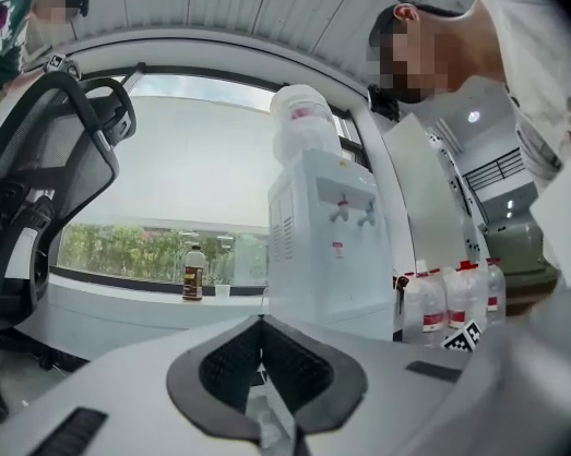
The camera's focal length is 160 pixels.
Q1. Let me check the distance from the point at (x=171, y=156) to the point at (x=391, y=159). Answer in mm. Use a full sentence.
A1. The straight-line distance between the point at (x=171, y=156) and the point at (x=391, y=159) is 1916 mm.

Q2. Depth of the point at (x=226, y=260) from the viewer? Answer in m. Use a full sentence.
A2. From the viewpoint of this photo, the point at (x=226, y=260) is 0.978 m away.

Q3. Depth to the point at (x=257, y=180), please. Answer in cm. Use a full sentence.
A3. The point at (x=257, y=180) appears at a camera distance of 118.8 cm.

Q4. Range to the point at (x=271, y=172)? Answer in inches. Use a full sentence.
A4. Seen from the camera, the point at (x=271, y=172) lies at a depth of 49.5 in.

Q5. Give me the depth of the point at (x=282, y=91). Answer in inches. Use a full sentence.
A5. From where the picture was taken, the point at (x=282, y=91) is about 25.7 in away.

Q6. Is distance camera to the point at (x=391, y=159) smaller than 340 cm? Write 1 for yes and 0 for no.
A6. 1

